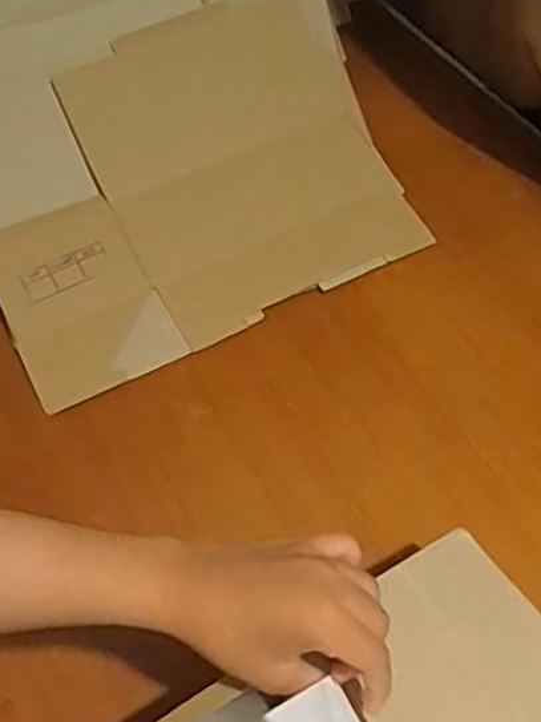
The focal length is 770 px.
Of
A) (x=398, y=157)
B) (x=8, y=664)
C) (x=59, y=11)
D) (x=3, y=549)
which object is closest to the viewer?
(x=3, y=549)

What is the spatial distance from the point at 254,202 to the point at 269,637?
0.465 meters

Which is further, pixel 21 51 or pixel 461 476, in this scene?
pixel 21 51

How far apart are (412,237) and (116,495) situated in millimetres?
371

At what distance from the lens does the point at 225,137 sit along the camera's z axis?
76.5 cm

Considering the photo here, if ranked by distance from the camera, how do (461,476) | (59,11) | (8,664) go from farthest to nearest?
(59,11) → (461,476) → (8,664)

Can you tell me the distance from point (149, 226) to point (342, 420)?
264 mm

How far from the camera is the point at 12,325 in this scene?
2.222 feet

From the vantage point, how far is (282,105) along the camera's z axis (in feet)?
2.561

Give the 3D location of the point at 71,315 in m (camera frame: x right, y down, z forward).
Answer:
(-0.181, -0.041, 0.686)

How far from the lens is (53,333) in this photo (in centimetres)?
67.8

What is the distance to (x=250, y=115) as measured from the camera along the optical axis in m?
0.774

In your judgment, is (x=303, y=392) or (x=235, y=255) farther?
(x=235, y=255)

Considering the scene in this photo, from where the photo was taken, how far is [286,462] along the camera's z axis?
631mm

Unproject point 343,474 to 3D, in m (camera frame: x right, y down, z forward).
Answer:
(0.058, 0.091, 0.630)

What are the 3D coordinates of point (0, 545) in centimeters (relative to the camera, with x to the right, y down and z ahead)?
(-13.0, 8.9, 36.8)

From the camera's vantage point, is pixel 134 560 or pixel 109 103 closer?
pixel 134 560

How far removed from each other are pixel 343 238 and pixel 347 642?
43.4cm

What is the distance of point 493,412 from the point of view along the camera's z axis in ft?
2.120

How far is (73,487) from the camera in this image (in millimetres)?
606

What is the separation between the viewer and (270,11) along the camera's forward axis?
78.1 centimetres

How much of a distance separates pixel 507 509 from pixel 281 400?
0.644ft

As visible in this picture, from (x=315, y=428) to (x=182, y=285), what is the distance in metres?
0.187
